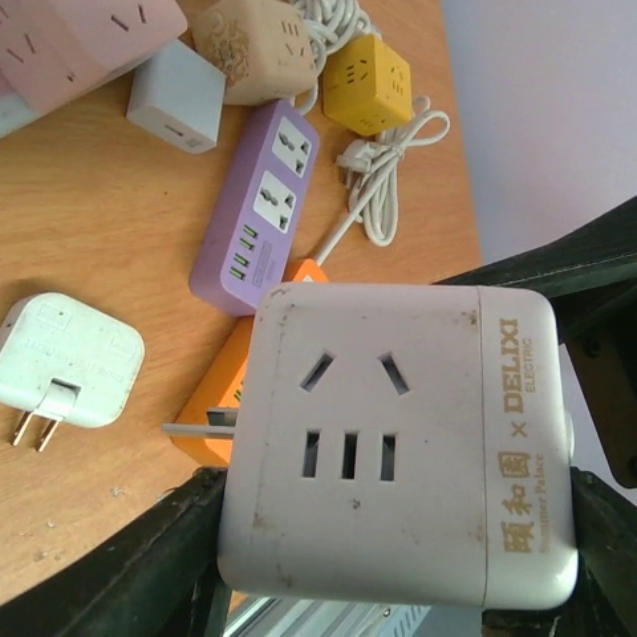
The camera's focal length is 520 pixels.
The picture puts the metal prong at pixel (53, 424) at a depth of 10.1 inches.
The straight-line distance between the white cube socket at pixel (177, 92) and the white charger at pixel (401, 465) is 11.8 inches.
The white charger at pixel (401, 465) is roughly 2.2 inches across.
